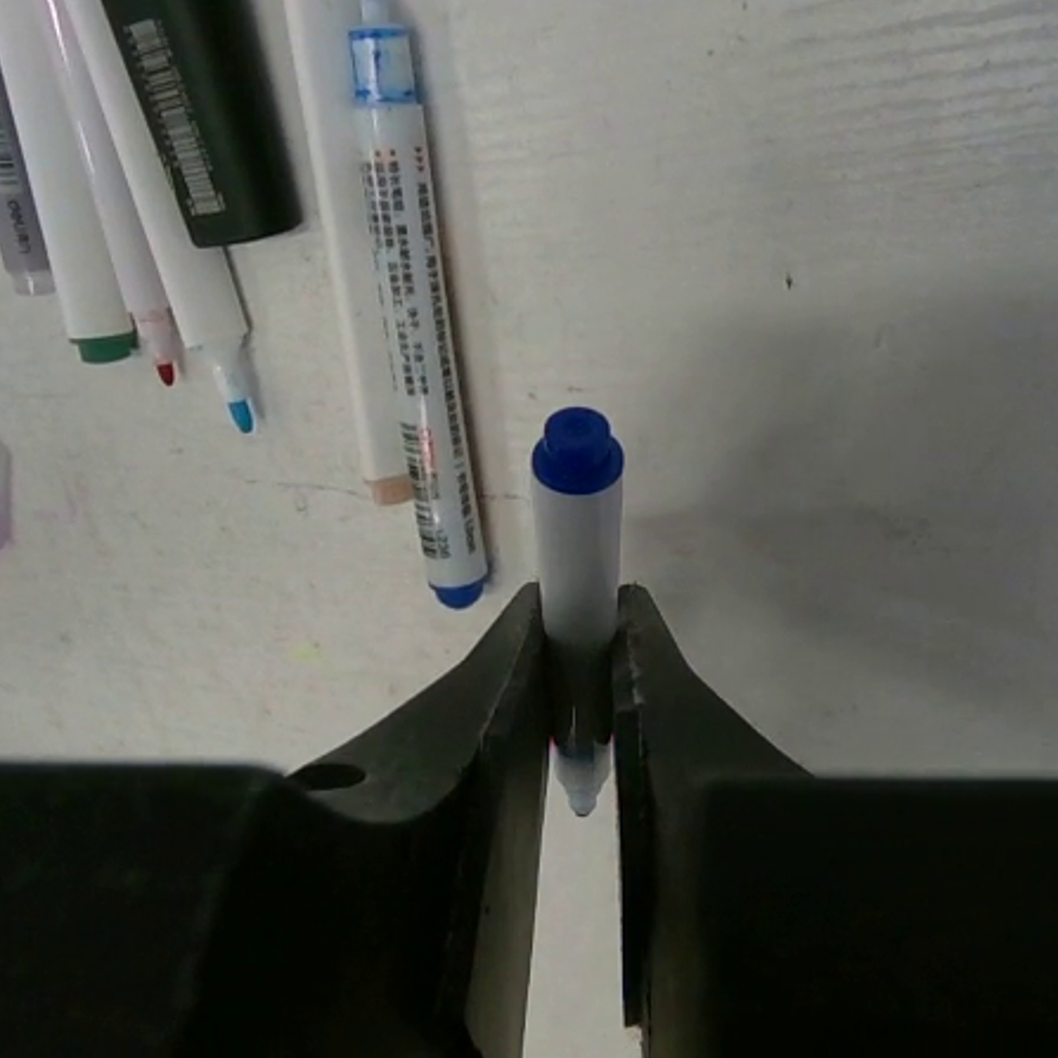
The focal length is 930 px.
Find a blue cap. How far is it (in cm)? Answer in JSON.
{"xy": [573, 460], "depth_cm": 10.6}
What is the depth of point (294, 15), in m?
0.145
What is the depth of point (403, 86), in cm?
14.6
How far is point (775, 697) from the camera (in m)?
0.167
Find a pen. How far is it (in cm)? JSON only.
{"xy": [396, 152], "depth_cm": 14.8}
